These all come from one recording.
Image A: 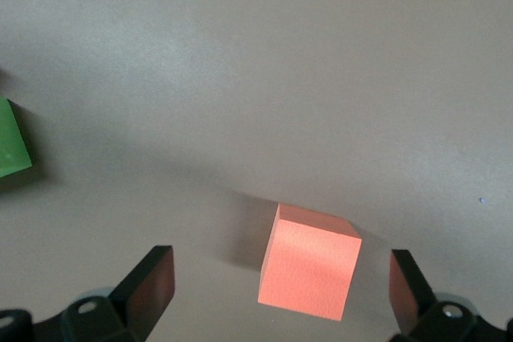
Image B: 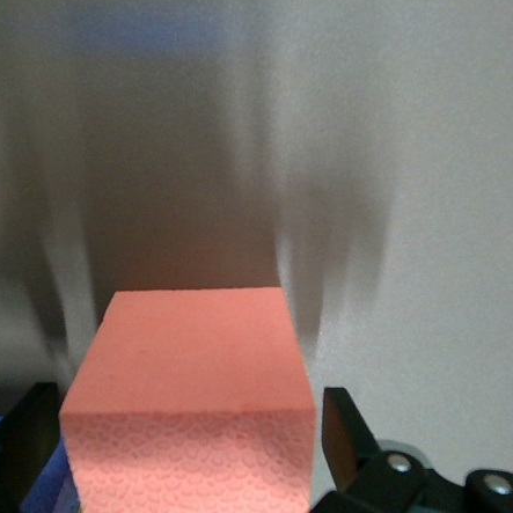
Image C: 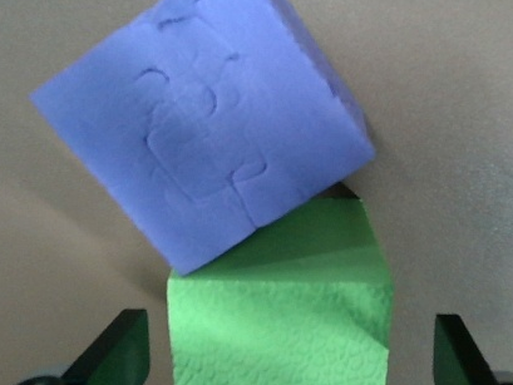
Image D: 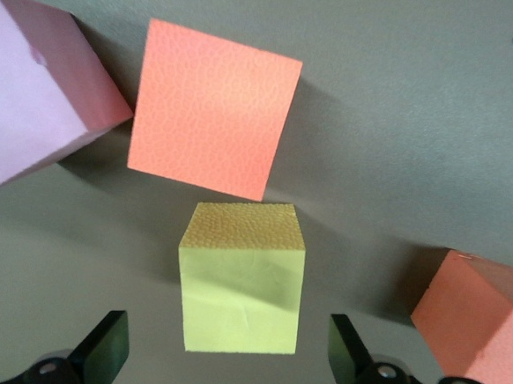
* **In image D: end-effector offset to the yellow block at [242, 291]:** 0.7 centimeters to the right, 1.8 centimeters up, 0.4 centimeters forward
